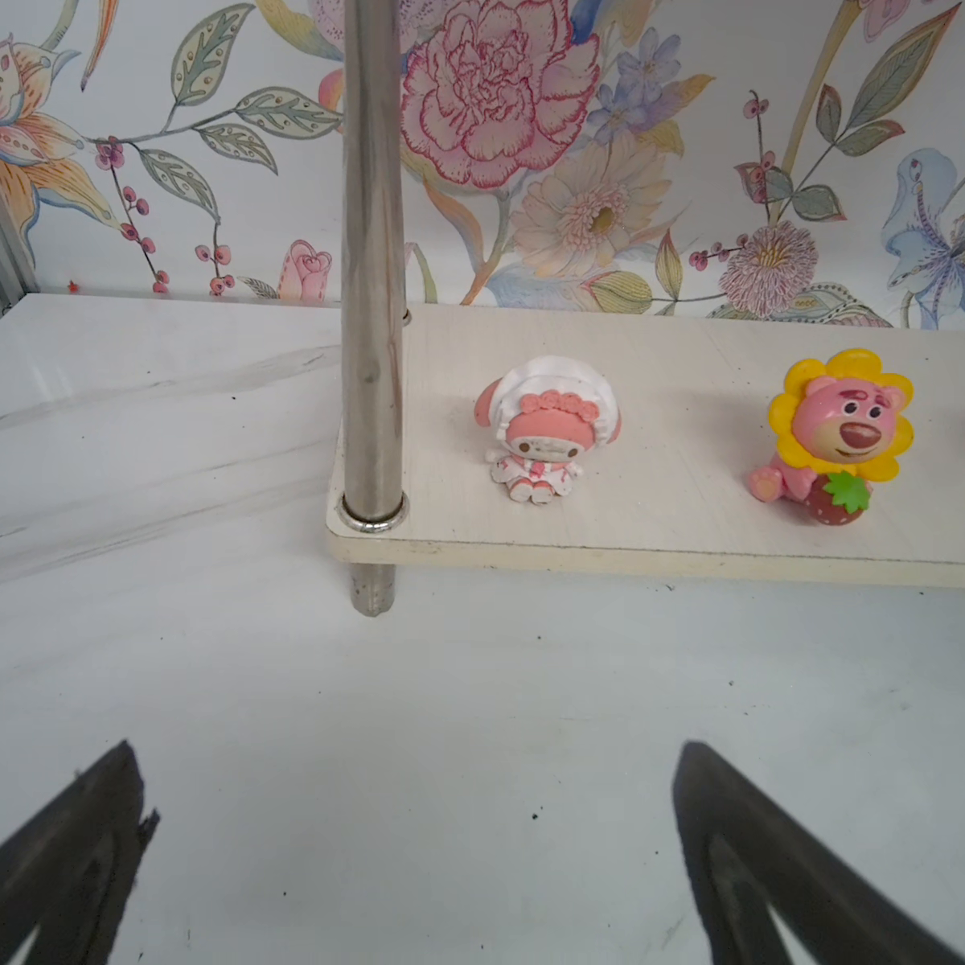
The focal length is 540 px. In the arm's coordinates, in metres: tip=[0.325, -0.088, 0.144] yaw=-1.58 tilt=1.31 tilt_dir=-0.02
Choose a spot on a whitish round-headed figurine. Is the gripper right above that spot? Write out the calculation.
Whitish round-headed figurine: pixel (549, 410)
Going straight down, the gripper lands at: (387, 941)
Error right in the image ≈ 0.055 m
Error up in the image ≈ 0.134 m
Image right, in the arm's axes = (cos(yaw), sin(yaw)) = (cos(-1.58), sin(-1.58)) = (-0.009, -1.000)
Image up, in the arm's axes = (-sin(yaw), cos(yaw)) = (1.000, -0.009)
Move = error right · image right + error up · image up = 0.055 · (-0.009, -1.000) + 0.134 · (1.000, -0.009) = (0.134, -0.056) m
Target = tip + move = (0.325, -0.088) + (0.134, -0.056) = (0.459, -0.144) m
Length of the move = √(0.134² + (-0.056)²) = 0.145 m
Lined up (within 0.02 m)? 0.145 ≥ 0.02, so no
